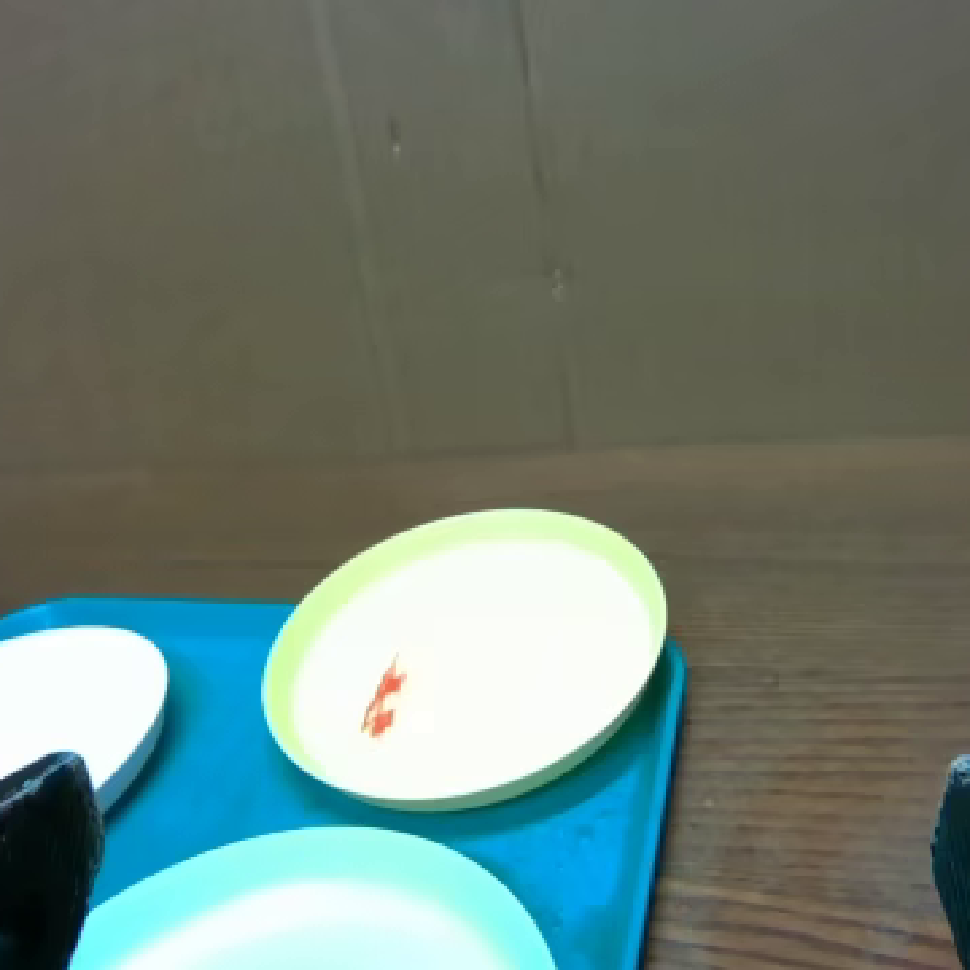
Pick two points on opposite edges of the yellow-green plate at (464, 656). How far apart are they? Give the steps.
Actual size ≈ 18.1 cm
Edges: (270, 660), (658, 660)
Size in the image = 658 - 270 = 388 px
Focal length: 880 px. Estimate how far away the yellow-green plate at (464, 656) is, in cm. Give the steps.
Distance from the camera = focal length · actual size / size in the image = 880 · 18.1 / 388 = 41.1 cm
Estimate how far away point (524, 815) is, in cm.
33.1
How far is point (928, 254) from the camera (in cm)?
53.8
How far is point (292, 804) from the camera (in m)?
0.36
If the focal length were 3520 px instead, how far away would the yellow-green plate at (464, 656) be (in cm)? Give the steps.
Distance from the camera = focal length · actual size / size in the image = 3520 · 18.1 / 388 = 164.2 cm
